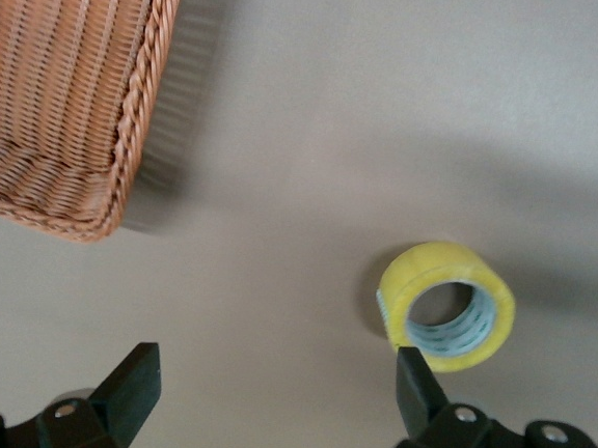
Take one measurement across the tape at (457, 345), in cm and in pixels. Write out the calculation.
True size ≈ 12.1 cm
Opposite edges: (394, 260), (490, 356)
Apparent size = √((490 − 394)² + (356 − 260)²) = 136 px
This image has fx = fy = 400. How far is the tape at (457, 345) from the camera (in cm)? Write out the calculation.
Depth = focal length × true size / apparent size = 400 × 12.1 / 136 = 35.6 cm
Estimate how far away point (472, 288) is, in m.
0.39
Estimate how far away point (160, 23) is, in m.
0.26
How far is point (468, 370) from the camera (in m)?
0.43
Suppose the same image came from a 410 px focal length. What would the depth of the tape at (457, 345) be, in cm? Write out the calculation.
Depth = focal length × true size / apparent size = 410 × 12.1 / 136 = 36.5 cm
